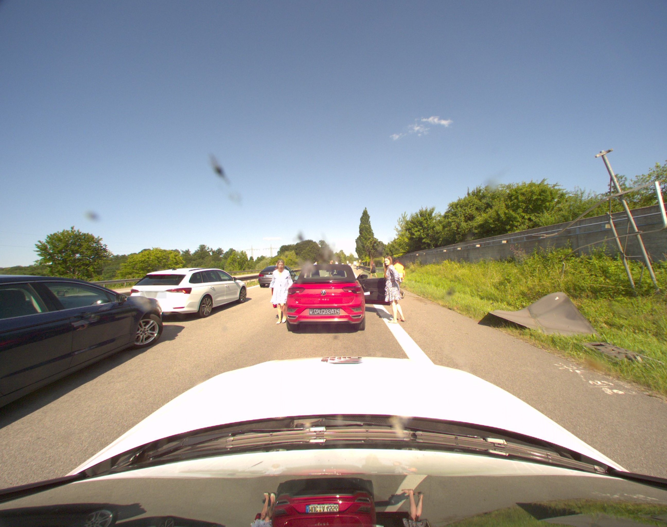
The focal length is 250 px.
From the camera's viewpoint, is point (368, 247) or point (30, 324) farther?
point (368, 247)

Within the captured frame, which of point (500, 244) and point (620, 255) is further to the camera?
point (500, 244)

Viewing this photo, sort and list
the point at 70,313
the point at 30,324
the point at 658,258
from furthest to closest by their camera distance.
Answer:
the point at 658,258
the point at 70,313
the point at 30,324

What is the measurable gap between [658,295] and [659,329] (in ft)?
4.73

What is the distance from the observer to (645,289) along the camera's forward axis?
590 cm

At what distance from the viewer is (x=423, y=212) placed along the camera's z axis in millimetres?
28191

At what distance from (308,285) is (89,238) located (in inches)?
1473

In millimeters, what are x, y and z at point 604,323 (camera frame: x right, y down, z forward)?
(6149, 1398, 5756)

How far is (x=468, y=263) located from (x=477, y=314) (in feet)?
35.0

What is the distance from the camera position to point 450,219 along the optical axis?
63.4 feet

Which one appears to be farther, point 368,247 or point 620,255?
point 368,247

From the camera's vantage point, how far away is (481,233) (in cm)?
1685

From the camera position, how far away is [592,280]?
720 centimetres

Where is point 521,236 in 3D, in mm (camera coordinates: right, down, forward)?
(8472, -1180, 11552)

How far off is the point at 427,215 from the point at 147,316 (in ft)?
88.9

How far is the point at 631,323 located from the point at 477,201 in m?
15.2

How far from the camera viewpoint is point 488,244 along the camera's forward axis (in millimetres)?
14697

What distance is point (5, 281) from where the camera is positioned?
9.01 ft

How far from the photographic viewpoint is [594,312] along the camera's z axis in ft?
20.3

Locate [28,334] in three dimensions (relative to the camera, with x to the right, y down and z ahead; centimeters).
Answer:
(-335, 78, 269)

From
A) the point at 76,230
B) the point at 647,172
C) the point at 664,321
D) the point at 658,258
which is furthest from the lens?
the point at 76,230

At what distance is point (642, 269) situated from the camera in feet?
21.5

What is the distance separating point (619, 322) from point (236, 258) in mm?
72045
